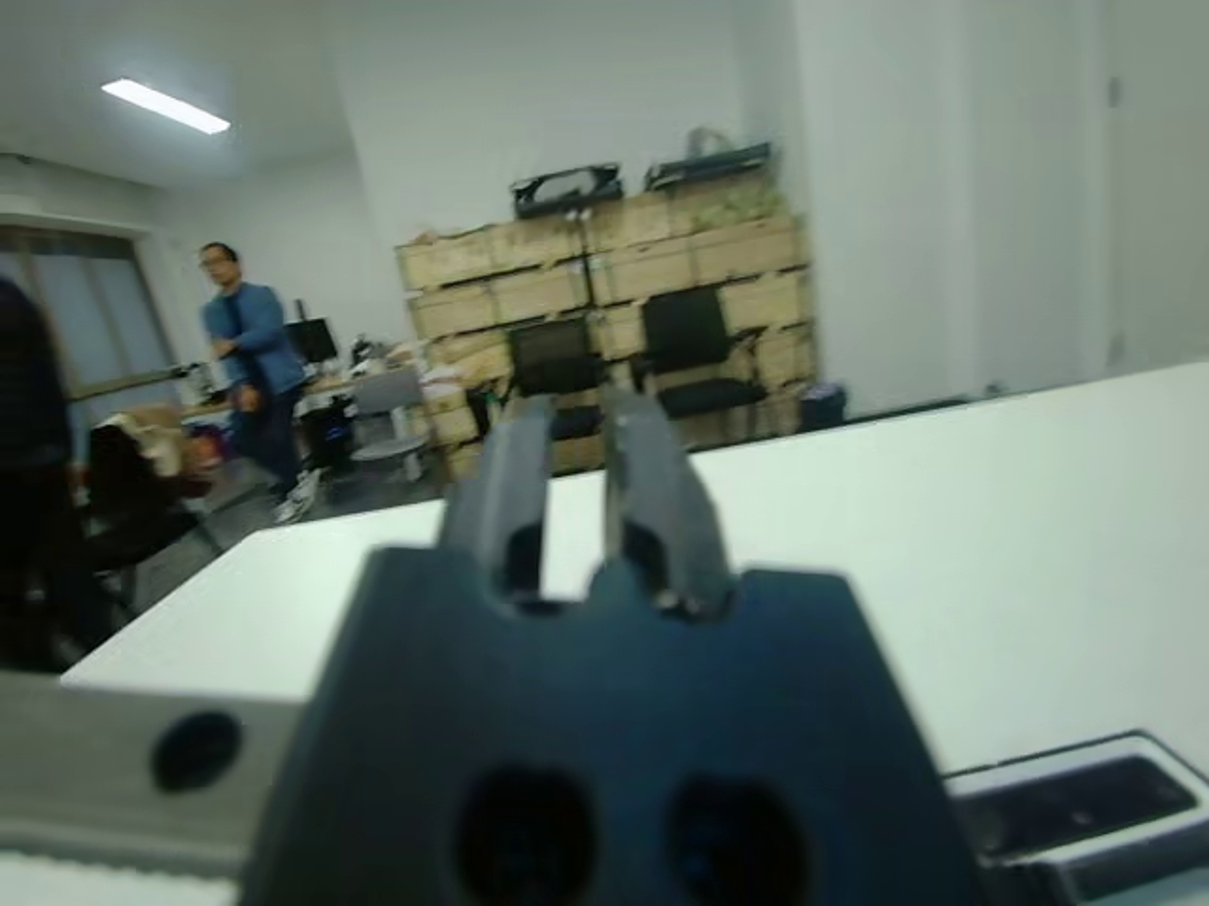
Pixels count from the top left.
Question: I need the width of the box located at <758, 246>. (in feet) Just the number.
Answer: 0.8

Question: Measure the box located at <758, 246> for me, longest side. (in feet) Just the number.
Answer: 1.8

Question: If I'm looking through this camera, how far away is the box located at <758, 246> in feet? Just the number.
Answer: 9.6

